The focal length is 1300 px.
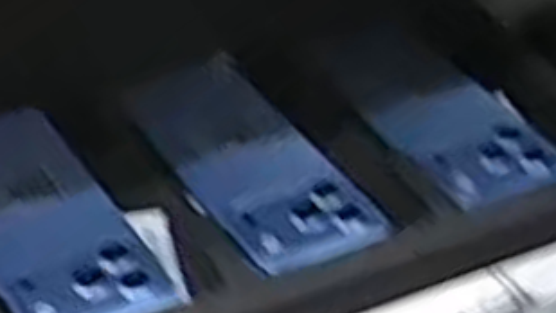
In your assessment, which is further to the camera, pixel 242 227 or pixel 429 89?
pixel 429 89

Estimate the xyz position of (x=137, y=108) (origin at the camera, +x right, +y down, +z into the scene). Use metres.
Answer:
(-0.074, -0.025, 0.686)

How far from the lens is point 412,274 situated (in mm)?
625

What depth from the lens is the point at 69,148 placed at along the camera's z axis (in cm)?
66.2

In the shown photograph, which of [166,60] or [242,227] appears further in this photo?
[166,60]

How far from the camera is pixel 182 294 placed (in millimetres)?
594

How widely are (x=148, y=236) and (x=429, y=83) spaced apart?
0.183m

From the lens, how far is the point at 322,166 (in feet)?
2.135

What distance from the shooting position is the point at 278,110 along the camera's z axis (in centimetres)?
68.0

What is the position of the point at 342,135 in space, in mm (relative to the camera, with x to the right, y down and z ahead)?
(32, -10, 656)

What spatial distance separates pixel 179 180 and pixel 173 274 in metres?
0.068

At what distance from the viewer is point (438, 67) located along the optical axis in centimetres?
71.6

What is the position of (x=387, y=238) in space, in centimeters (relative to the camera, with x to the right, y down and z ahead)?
(5.2, 3.9, 62.8)

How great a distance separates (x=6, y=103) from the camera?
66.9 centimetres

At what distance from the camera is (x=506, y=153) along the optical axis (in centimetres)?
65.7

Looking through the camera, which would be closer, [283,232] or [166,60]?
[283,232]

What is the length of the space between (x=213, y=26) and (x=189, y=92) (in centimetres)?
3.7

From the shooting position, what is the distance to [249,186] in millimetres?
645

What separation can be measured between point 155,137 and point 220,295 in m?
0.116

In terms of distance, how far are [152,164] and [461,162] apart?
15.4cm

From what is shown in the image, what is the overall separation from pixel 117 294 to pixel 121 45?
16.1 cm
